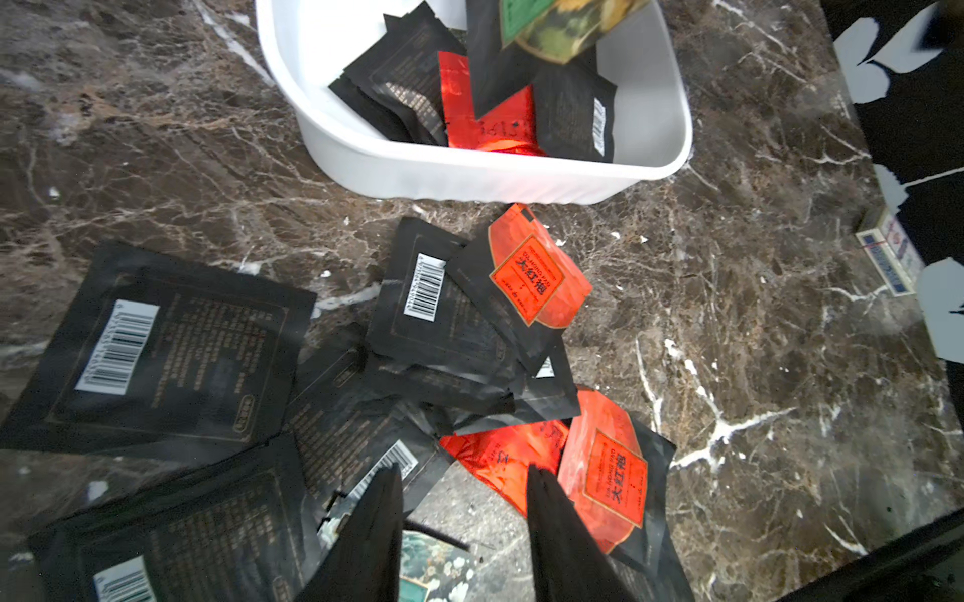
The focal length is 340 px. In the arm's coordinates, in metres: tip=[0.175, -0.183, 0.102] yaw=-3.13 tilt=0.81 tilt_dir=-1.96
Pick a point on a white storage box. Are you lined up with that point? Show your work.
White storage box: pixel (316, 34)
Going straight down, the gripper lands at: (408, 441)
Error right in the picture ≈ -0.066 m
Error up in the picture ≈ 0.214 m
Picture right, in the arm's axes = (cos(yaw), sin(yaw)) = (cos(-3.13), sin(-3.13)) = (-1.000, -0.012)
Picture up, in the arm's axes = (-sin(yaw), cos(yaw)) = (0.012, -1.000)
Move = error right × picture right + error up × picture up = -0.066 × (-1.000, -0.012) + 0.214 × (0.012, -1.000) = (0.069, -0.213) m
Target = tip + move = (0.175, -0.183) + (0.069, -0.213) = (0.244, -0.396) m
Distance to move = √(0.069² + (-0.213)²) = 0.224 m
Lined up (within 0.02 m)? 0.224 ≥ 0.02, so no
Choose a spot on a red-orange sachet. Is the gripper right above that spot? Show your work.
Red-orange sachet: pixel (497, 454)
Going straight down, the gripper lands at: (408, 441)
Error right in the picture ≈ 0.044 m
Error up in the picture ≈ -0.007 m
Picture right, in the arm's axes = (cos(yaw), sin(yaw)) = (cos(-3.13), sin(-3.13)) = (-1.000, -0.012)
Picture up, in the arm's axes = (-sin(yaw), cos(yaw)) = (0.012, -1.000)
Move = error right × picture right + error up × picture up = 0.044 × (-1.000, -0.012) + (-0.007) × (0.012, -1.000) = (-0.044, 0.006) m
Target = tip + move = (0.175, -0.183) + (-0.044, 0.006) = (0.131, -0.177) m
Distance to move = √((-0.044)² + 0.006²) = 0.044 m
Lined up (within 0.02 m)? 0.044 ≥ 0.02, so no
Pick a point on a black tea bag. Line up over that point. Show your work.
Black tea bag: pixel (165, 372)
Going straight down, the gripper lands at: (408, 441)
Error right in the picture ≈ -0.105 m
Error up in the picture ≈ 0.031 m
Picture right, in the arm's axes = (cos(yaw), sin(yaw)) = (cos(-3.13), sin(-3.13)) = (-1.000, -0.012)
Picture up, in the arm's axes = (-sin(yaw), cos(yaw)) = (0.012, -1.000)
Move = error right × picture right + error up × picture up = -0.105 × (-1.000, -0.012) + 0.031 × (0.012, -1.000) = (0.105, -0.030) m
Target = tip + move = (0.175, -0.183) + (0.105, -0.030) = (0.280, -0.213) m
Distance to move = √(0.105² + (-0.030)²) = 0.109 m
Already lined up (within 0.02 m)? 0.109 ≥ 0.02, so no
